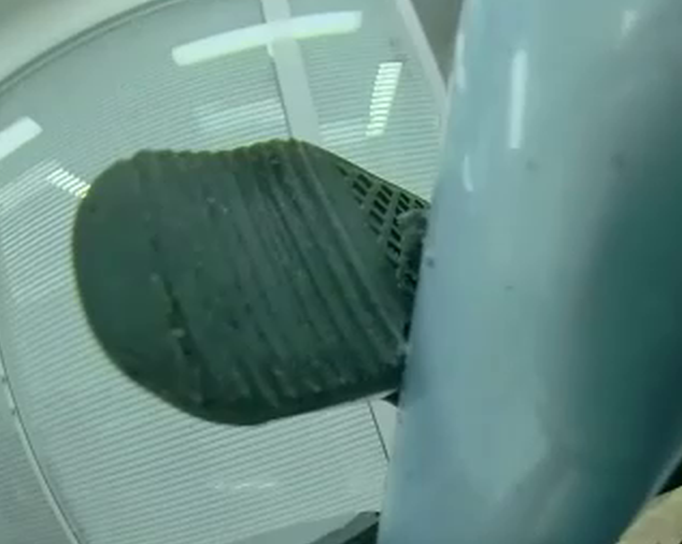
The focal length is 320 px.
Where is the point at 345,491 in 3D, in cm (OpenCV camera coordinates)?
(-0.9, 68.9, 88.2)

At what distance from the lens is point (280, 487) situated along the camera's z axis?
0.881 m

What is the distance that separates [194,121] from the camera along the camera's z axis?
105.9 cm

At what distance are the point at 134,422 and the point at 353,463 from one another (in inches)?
28.34

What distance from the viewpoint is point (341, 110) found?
1074 millimetres

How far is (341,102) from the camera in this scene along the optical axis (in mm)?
1080

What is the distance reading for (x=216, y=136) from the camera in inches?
41.42

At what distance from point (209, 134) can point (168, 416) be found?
0.887 meters

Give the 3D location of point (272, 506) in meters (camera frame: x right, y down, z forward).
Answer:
(-0.252, 0.728, 0.869)

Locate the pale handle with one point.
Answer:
(571, 235)

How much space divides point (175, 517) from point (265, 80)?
4.818ft

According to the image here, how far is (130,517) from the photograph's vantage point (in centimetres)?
84.6

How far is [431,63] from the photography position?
3.641 feet

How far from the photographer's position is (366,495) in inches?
34.65

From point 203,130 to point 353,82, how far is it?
19.98 inches
